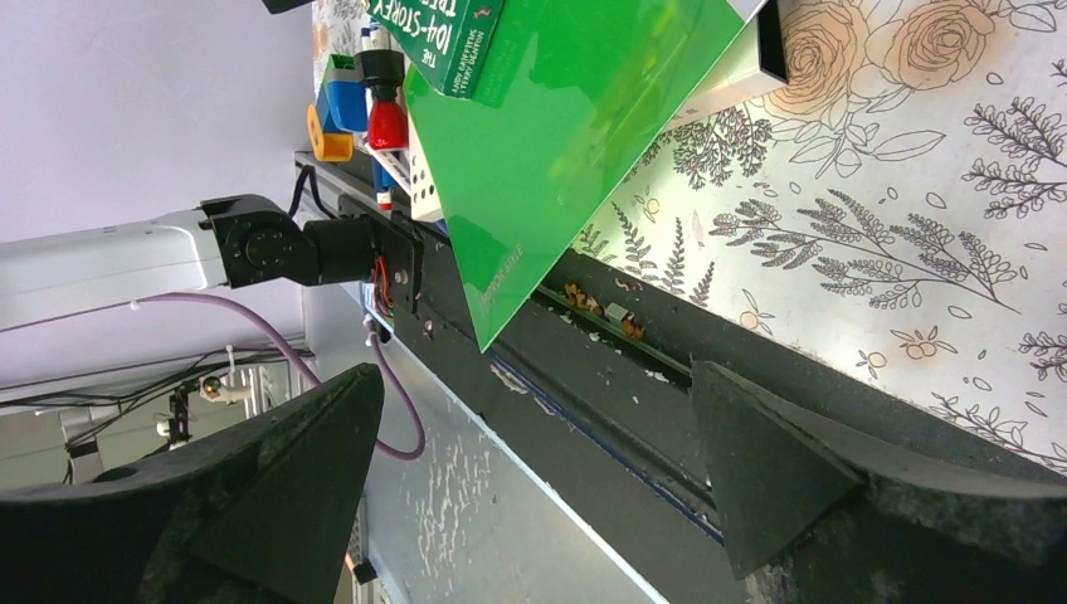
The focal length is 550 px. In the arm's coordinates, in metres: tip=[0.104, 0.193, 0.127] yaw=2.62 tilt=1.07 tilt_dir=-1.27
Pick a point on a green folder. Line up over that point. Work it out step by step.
Green folder: at (598, 63)
Going straight down, the gripper lands at: (782, 308)
Error right in the picture ≈ -0.088 m
Error up in the picture ≈ 0.104 m
Picture right, in the arm's axes = (cos(yaw), sin(yaw)) = (cos(2.62), sin(2.62)) = (-0.867, 0.498)
Picture up, in the arm's axes = (-sin(yaw), cos(yaw)) = (-0.498, -0.867)
Move = error right × picture right + error up × picture up = -0.088 × (-0.867, 0.498) + 0.104 × (-0.498, -0.867) = (0.025, -0.134) m
Goal = tip + move = (0.104, 0.193) + (0.025, -0.134) = (0.129, 0.059) m
Distance to move = √(0.025² + (-0.134)²) = 0.136 m
Lined up to begin with (within 0.02 m)? 0.136 ≥ 0.02, so no
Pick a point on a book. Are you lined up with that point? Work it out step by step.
Book: at (746, 76)
Going straight down, the gripper lands at: (782, 308)
Error right in the picture ≈ -0.012 m
Error up in the picture ≈ 0.089 m
Picture right, in the arm's axes = (cos(yaw), sin(yaw)) = (cos(2.62), sin(2.62)) = (-0.867, 0.498)
Picture up, in the arm's axes = (-sin(yaw), cos(yaw)) = (-0.498, -0.867)
Move = error right × picture right + error up × picture up = -0.012 × (-0.867, 0.498) + 0.089 × (-0.498, -0.867) = (-0.034, -0.083) m
Goal = tip + move = (0.104, 0.193) + (-0.034, -0.083) = (0.070, 0.110) m
Distance to move = √((-0.034)² + (-0.083)²) = 0.090 m
Lined up (within 0.02 m)? 0.090 ≥ 0.02, so no
